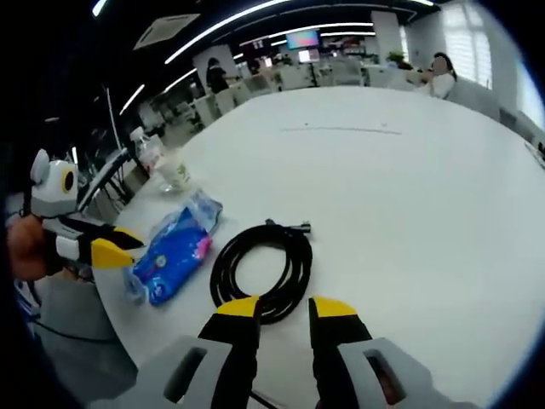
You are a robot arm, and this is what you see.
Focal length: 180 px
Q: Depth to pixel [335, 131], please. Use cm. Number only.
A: 36.6
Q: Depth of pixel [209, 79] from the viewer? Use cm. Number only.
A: 239.4
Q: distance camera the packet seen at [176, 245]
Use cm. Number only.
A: 21.7
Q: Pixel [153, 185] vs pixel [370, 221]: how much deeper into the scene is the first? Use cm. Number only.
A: 26.0
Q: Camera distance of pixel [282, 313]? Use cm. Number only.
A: 14.2
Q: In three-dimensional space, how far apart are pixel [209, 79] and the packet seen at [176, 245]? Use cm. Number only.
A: 344.3
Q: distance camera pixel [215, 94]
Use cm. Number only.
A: 268.2
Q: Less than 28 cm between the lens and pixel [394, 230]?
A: yes
